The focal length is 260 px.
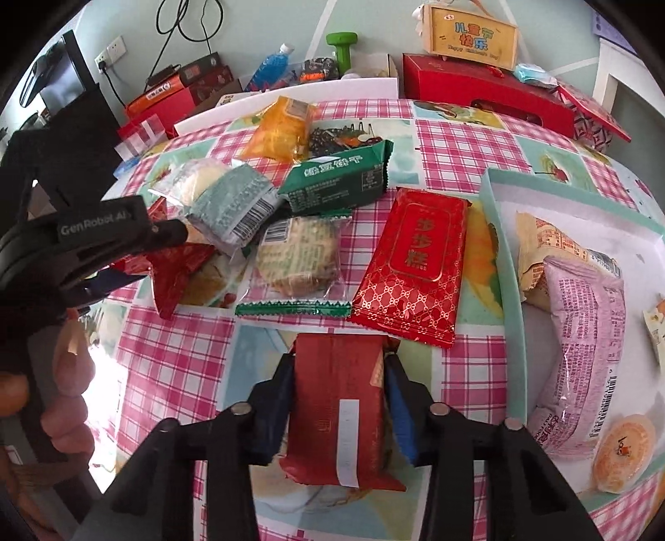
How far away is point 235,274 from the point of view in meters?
0.173

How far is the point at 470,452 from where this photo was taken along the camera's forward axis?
0.054 m

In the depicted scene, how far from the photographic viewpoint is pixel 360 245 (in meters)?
0.170

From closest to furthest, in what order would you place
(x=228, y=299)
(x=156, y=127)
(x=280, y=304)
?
(x=280, y=304)
(x=228, y=299)
(x=156, y=127)

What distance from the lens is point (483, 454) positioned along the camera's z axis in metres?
0.062

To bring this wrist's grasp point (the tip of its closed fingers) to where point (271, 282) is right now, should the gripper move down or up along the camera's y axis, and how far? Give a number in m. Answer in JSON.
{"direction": "up", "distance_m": 0.043}

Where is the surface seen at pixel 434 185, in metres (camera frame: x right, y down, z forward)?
(0.082, -0.091, 0.192)

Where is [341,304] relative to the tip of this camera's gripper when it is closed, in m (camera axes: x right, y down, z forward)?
(0.002, -0.031, 0.010)

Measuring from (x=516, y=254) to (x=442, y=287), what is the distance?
7.1 centimetres

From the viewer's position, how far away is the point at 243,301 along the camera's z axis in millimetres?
161

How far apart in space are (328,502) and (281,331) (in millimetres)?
101

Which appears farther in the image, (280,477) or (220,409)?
(220,409)

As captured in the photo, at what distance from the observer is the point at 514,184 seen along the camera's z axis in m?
0.155

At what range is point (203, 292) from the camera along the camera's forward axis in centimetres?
17.0

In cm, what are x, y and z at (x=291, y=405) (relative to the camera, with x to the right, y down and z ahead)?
(-2.0, 4.9, 10.3)

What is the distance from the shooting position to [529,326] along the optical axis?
0.400ft

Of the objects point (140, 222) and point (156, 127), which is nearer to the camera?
point (140, 222)

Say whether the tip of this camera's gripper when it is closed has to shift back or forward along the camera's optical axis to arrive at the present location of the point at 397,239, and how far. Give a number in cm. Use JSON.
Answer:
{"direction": "forward", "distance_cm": 2.6}

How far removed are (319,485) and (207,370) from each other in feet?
0.315

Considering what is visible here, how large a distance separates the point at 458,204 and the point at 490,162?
4.02 inches

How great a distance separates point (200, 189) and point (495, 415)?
0.249 meters

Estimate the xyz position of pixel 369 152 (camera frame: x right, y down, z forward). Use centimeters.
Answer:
(2.2, -9.5, 15.4)

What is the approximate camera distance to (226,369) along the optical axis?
141 mm

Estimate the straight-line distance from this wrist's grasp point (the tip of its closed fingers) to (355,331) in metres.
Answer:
0.021

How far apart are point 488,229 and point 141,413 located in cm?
29.0

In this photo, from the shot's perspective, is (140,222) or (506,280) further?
(506,280)

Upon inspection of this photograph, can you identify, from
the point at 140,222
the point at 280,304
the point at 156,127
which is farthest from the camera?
the point at 156,127
